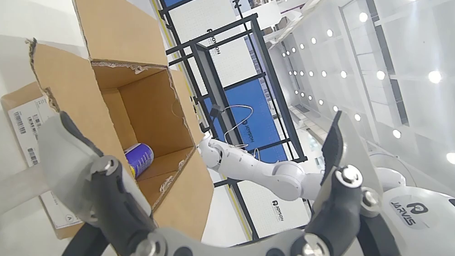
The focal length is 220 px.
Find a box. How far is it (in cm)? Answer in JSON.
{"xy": [142, 115], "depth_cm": 59.1}
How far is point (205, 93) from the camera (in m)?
3.460
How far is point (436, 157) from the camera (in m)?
4.184
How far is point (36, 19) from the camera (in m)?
0.402
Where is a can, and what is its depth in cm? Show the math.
Location: (140, 157)
Endpoints: (134, 144), (146, 169)
Apparent span = √((146 − 134)² + (169 − 144)²) = 28 px
Physical span ≈ 6.2 cm
Depth = focal length × physical span ÷ apparent span = 220 × 6.2 ÷ 28 = 48.7 cm
